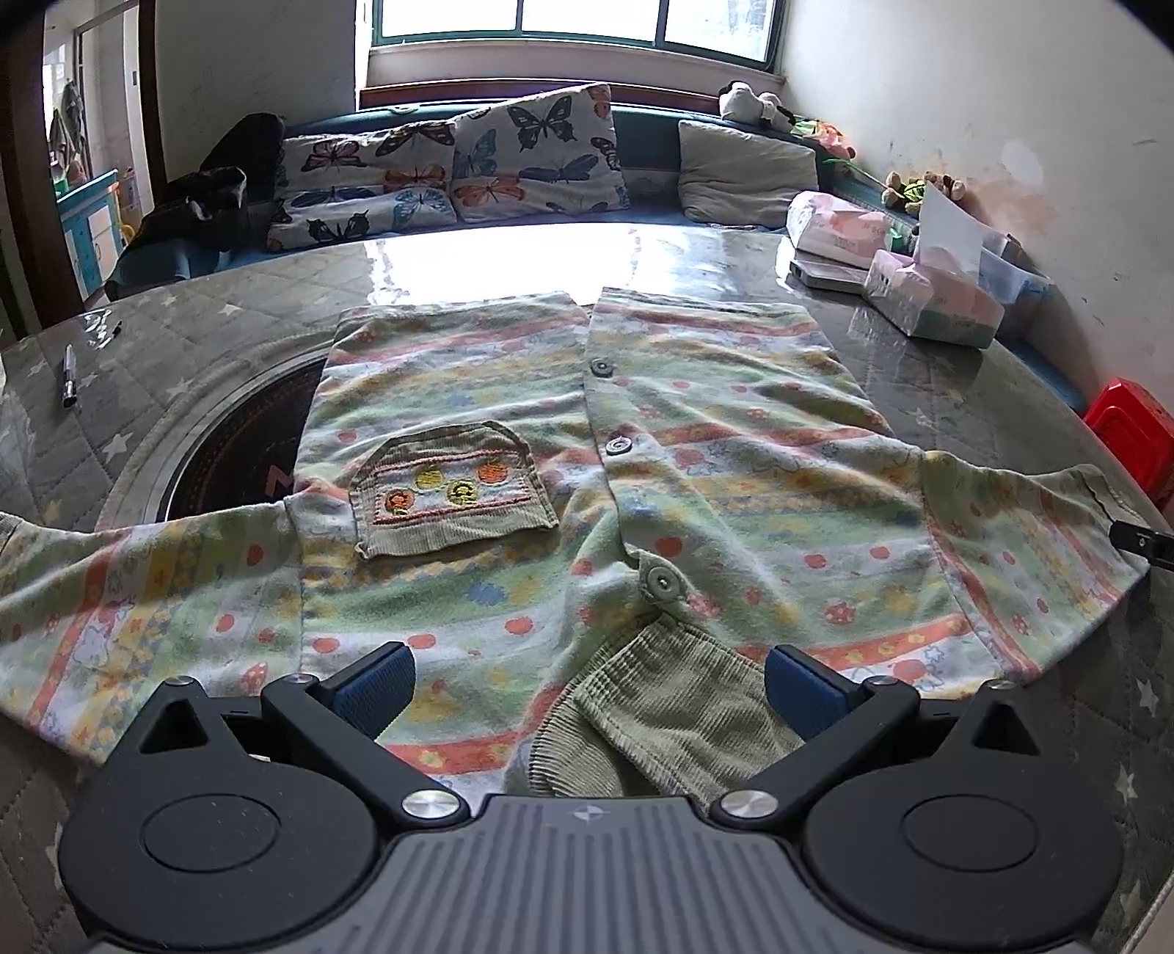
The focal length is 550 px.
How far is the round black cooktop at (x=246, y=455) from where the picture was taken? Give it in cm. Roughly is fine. 25 cm
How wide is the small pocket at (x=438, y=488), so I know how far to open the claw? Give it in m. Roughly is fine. 0.08 m
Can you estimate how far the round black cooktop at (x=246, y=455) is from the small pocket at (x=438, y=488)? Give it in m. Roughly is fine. 0.12 m
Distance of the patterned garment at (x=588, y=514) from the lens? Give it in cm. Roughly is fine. 22 cm
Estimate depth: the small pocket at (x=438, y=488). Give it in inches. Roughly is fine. 9 in
